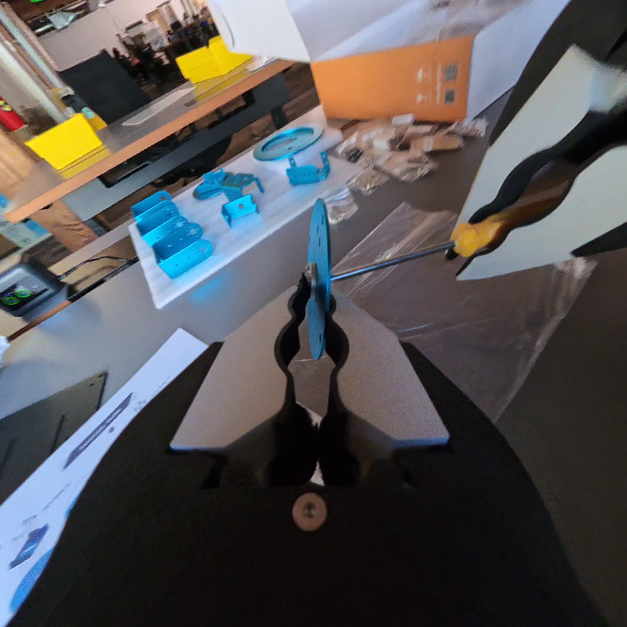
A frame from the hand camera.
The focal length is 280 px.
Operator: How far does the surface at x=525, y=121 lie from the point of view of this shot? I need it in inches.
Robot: 4.8 in
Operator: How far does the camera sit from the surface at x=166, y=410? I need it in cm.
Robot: 7.2 cm
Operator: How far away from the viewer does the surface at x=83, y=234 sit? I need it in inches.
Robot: 83.7 in
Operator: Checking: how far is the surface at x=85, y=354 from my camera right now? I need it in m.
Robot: 0.321 m
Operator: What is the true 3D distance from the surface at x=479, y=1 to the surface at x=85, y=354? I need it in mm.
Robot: 743 mm
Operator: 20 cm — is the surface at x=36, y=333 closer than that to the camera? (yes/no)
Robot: no
